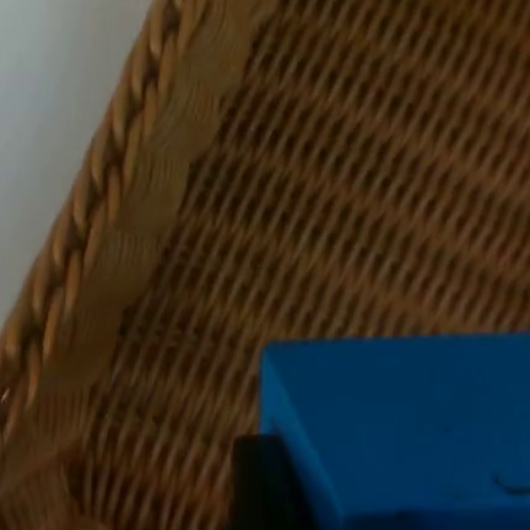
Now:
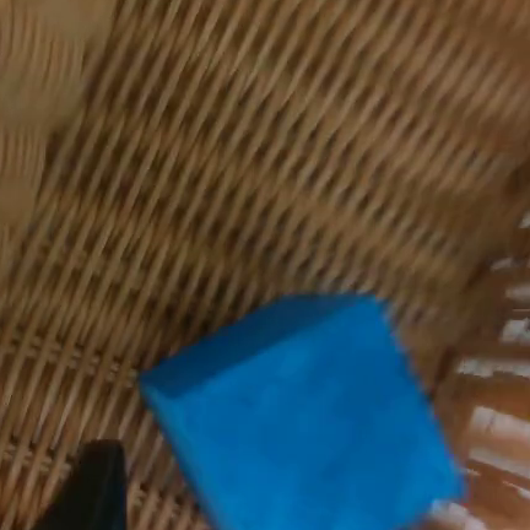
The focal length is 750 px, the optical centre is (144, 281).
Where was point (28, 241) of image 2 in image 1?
[172, 249]
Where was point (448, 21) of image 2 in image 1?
out of view
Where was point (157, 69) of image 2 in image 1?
[281, 107]
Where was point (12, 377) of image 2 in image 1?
[157, 364]
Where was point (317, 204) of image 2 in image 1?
[420, 220]
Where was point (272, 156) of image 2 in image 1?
[380, 179]
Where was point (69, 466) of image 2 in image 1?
on the gripper
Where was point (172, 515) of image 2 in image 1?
hidden
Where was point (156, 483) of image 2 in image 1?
hidden
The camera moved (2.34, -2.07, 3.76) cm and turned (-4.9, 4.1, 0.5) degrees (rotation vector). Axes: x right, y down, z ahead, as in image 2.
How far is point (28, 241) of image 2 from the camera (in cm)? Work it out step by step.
Same point in image 1: (172, 249)
Lens distortion: small
Corrected for the turn = (172, 249) rotated by (4.9, -4.1, -0.5) degrees = (118, 184)
Disparity in x = 118 - 28 = 90 px
Pixels from centre = 118 - 144 = -26 px
Depth = (focal length · move right - pixels from centre · move ahead) / disparity = (750 · 2.34 - (-26) · 3.76) / 90 = (1755 - (-97.76)) / 90 = 1852.76 / 90 = 20.6 cm
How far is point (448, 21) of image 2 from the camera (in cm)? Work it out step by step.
Same point in image 1: out of view, so can't triangulate
Depth by eye ≈ 21.8 cm
